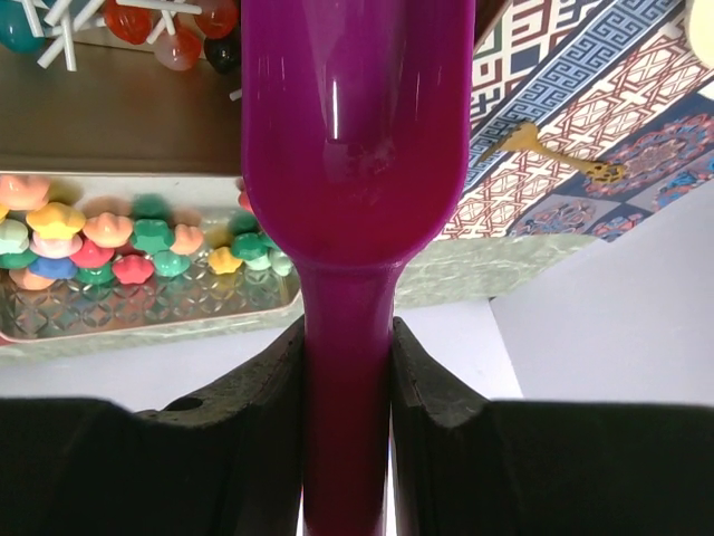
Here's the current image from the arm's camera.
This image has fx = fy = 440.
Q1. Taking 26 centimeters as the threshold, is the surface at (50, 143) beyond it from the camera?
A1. no

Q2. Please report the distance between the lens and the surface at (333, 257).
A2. 10.2 centimeters

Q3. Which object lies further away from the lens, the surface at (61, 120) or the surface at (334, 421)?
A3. the surface at (61, 120)

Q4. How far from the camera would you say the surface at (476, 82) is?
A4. 22.2 centimeters

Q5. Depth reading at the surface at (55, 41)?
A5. 13.3 centimeters

